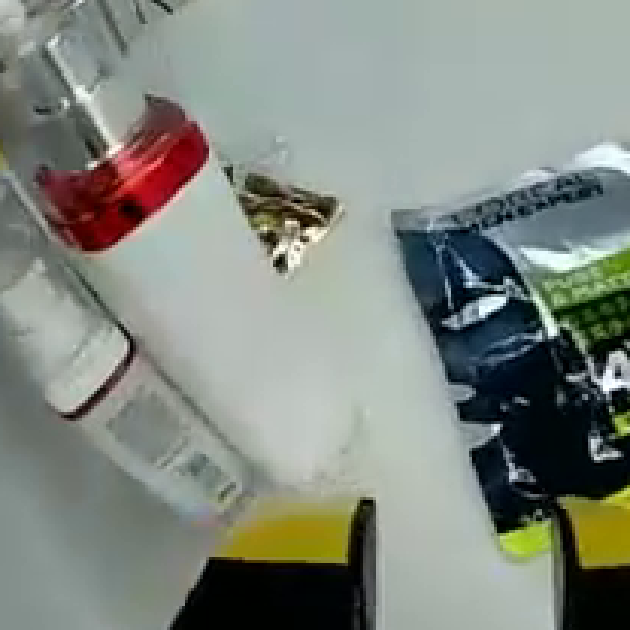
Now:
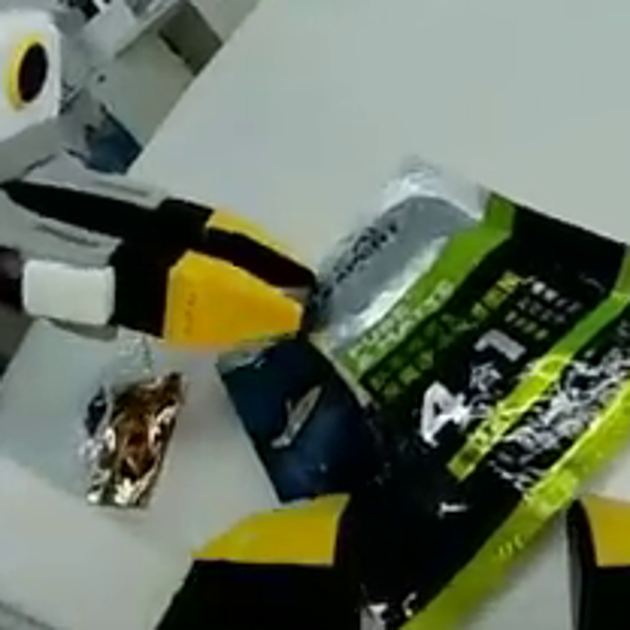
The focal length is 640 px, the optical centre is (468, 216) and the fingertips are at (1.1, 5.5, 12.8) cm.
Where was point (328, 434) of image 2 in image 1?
[505, 342]
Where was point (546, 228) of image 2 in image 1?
out of view
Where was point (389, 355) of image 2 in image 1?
[581, 305]
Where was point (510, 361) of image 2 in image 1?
out of view
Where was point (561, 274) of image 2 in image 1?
out of view
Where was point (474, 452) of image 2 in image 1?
out of view
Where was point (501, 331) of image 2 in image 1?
out of view
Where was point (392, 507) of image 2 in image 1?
[562, 430]
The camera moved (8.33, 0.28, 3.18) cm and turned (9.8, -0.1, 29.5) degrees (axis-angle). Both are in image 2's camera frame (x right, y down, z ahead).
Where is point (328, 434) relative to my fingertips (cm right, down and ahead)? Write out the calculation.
Same point in image 1: (505, 342)
Lens distortion: large, but it has little effect on this depth
Without the rotation = (505, 342) rotated by (-9.8, 0.1, -29.5) degrees = (596, 419)
Parallax in x = 596 − 328 = 268 px
Pixels from centre = 596 − 468 = 128 px
Depth = (focal length × move right − pixels from centre × move ahead) / parallax = (640 × 8.33 − 128 × 3.18) / 268 = (5331.2 − 407.04) / 268 = 4924.16 / 268 = 18.4 cm
Right of the camera ≈ -4.3 cm
Down from the camera ≈ 6.7 cm
Offset = (right, down, depth) − fingertips = (-4.3, 6.7, 18.4) − (1.1, 5.5, 12.8) = (-5.4, 1.2, 5.6) cm
Between the fingers? no
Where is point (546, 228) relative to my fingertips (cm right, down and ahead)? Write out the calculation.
Same point in image 1: out of view, so can't triangulate
Estimated depth ≈ 18.3 cm
Right of the camera = (x − centre x) × depth / focal length = (546 − 468) × 18.3 / 640 = 2.2 cm
Down from the camera = (y − centre y) × depth / focal length = (228 − 216) × 18.3 / 640 = 0.3 cm
Offset = (right, down, depth) − fingertips = (2.2, 0.3, 18.3) − (1.1, 5.5, 12.8) = (1.1, -5.2, 5.5) cm
Between the fingers? no
